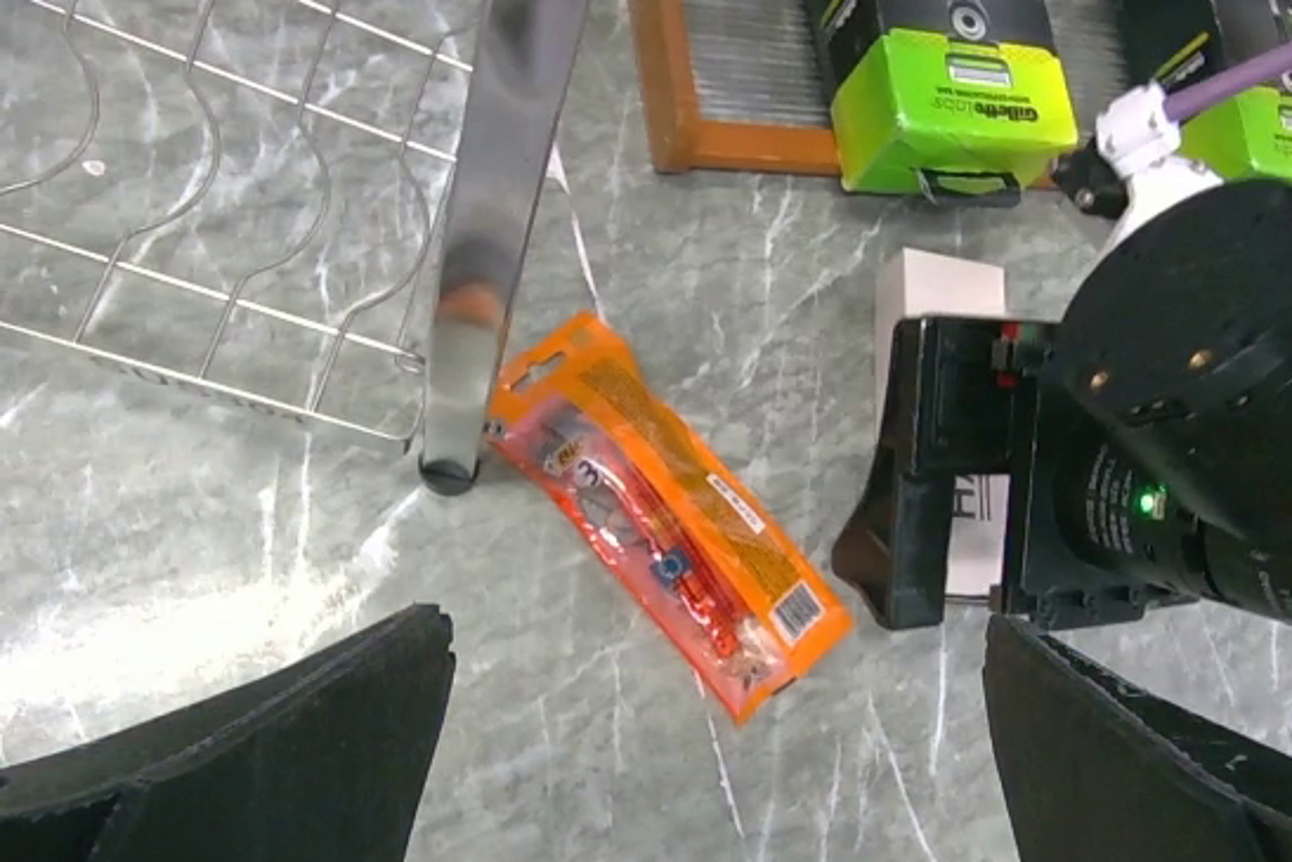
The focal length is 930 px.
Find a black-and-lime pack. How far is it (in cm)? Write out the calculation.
Pixel: (936, 46)
Edges: (830, 89), (1052, 40)
Size in the image = √((1052 − 830)² + (89 − 40)²) = 227 px
Actual size ≈ 10.7 cm
Distance = focal length × actual size ÷ size in the image = 930 × 10.7 ÷ 227 = 43.8 cm
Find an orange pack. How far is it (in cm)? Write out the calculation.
Pixel: (648, 494)
Edges: (524, 354), (803, 671)
Size in the image = √((803 − 524)² + (671 − 354)²) = 422 px
Actual size ≈ 18.2 cm
Distance = focal length × actual size ÷ size in the image = 930 × 18.2 ÷ 422 = 40.1 cm
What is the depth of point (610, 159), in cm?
42.7
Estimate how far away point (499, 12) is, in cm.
18.3
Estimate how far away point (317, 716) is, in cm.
10.4
